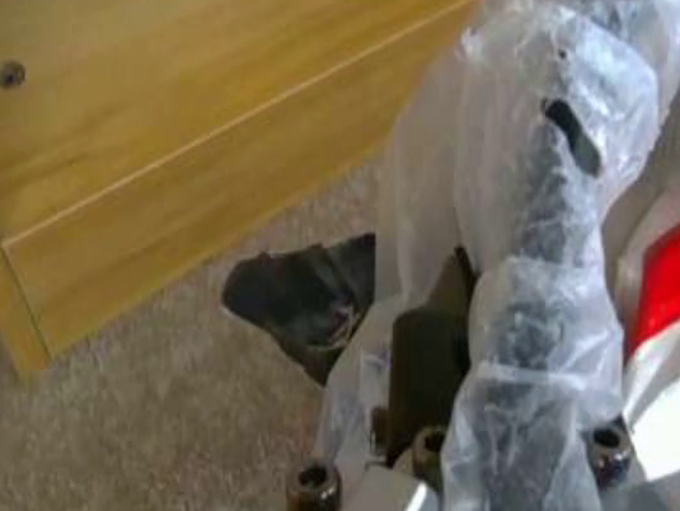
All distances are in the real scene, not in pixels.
Distance (pixel (x=506, y=462), pixel (x=427, y=198)) - 0.065 m
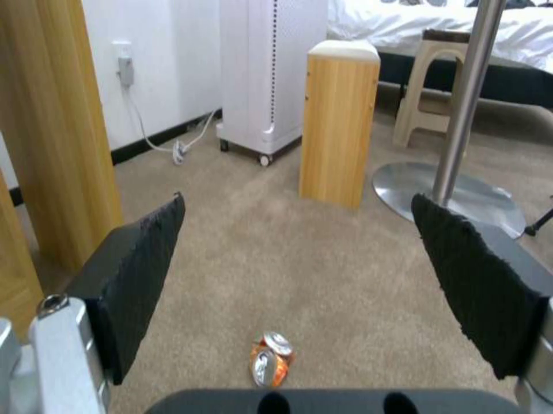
Distance (pixel (x=493, y=156), pixel (x=313, y=354)) - 1.502 m
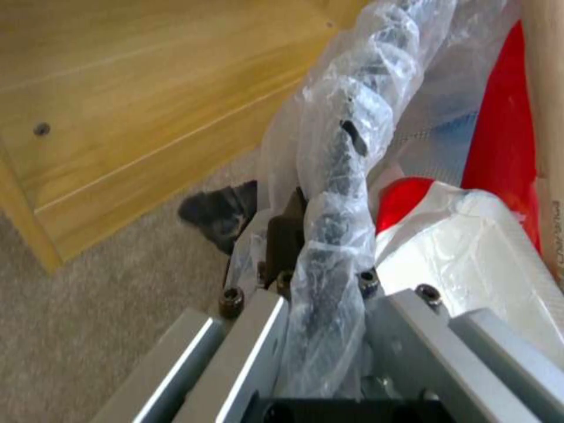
Distance (pixel (x=230, y=104), pixel (x=32, y=154)) - 0.219 m
